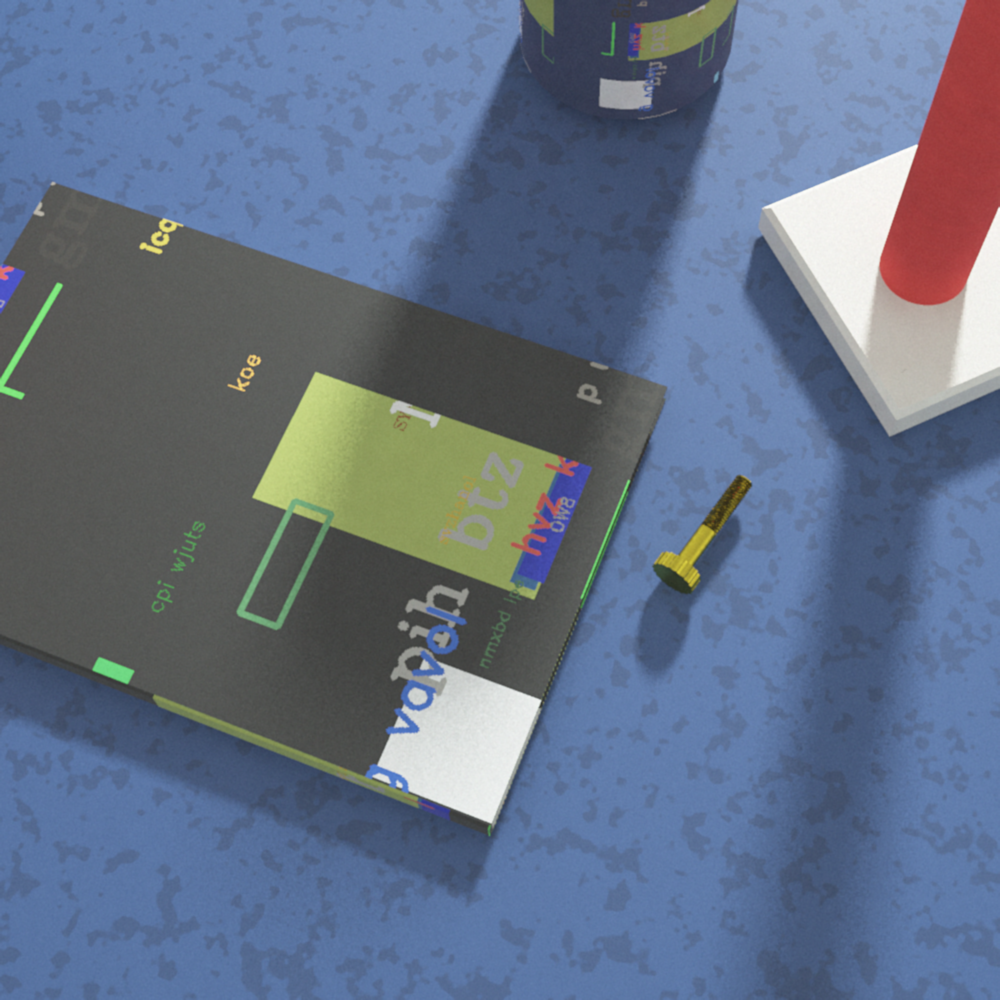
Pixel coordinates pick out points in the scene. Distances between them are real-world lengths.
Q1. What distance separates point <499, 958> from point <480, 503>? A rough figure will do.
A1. The distance separating point <499, 958> and point <480, 503> is roughly 5 in.

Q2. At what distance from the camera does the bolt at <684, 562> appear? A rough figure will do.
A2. In camera coordinates, the bolt at <684, 562> has a depth of 19 in.

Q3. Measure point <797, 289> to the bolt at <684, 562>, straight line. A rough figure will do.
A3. The real-world distance between point <797, 289> and the bolt at <684, 562> is approximately 4 in.

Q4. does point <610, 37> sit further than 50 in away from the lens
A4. No

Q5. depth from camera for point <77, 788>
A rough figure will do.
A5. The z-distance from the camera to point <77, 788> is 19 in.

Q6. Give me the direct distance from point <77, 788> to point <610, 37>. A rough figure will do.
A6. Point <77, 788> and point <610, 37> sit about 11 in from each other.

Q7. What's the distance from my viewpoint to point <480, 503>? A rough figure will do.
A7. Along the camera's viewing axis, point <480, 503> is 20 in out.

